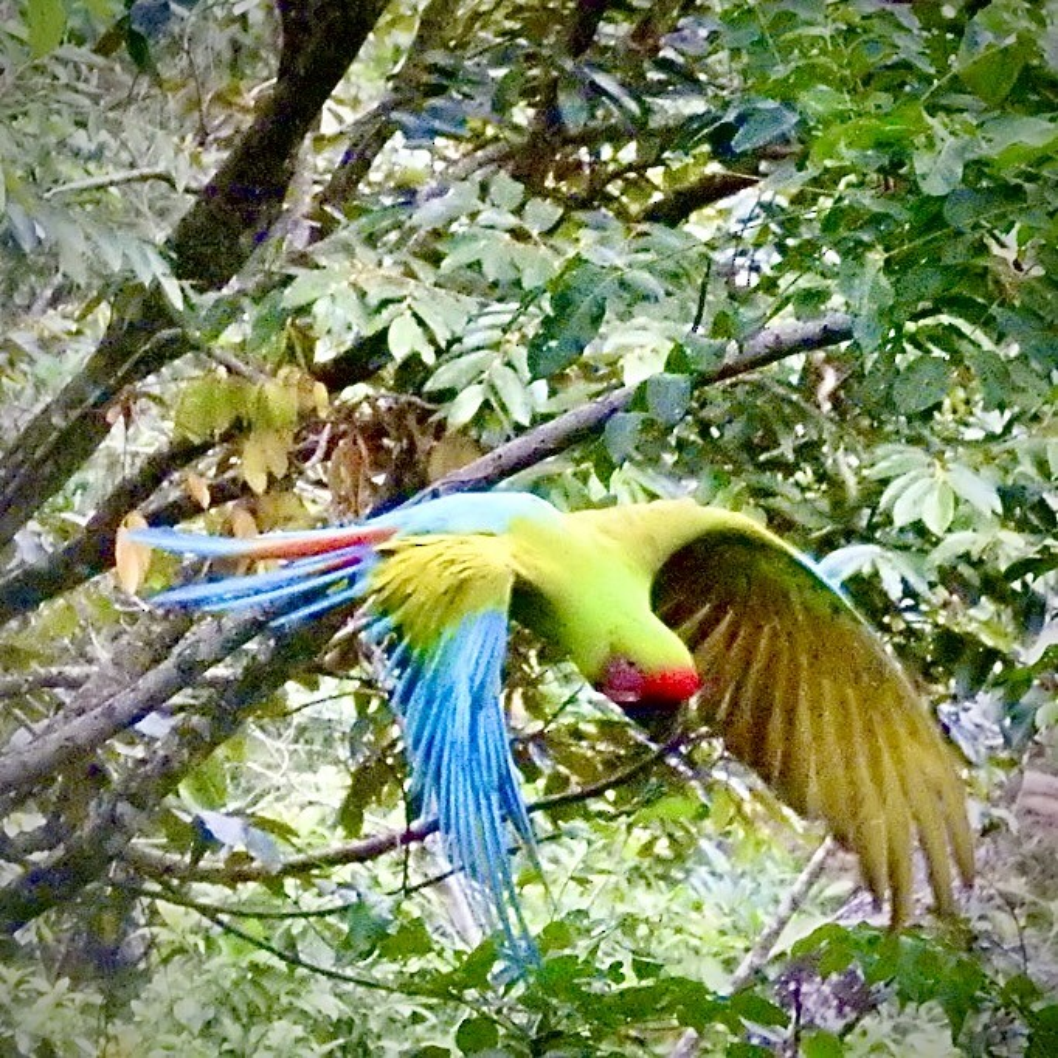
Question: So how far away from us is the great green macaw @ (632, 647) in this picture (m)?
Answer: The depth of the great green macaw @ (632, 647) is 1.70m.

Question: the tree branch @ (365, 844), width
(in m)
Answer: The span of the tree branch @ (365, 844) from edge to edge is 0.02m.

Question: Report the longest visible dimension of the great green macaw @ (632, 647). (in m)
Answer: In real life, the great green macaw @ (632, 647) is about 0.72m long.

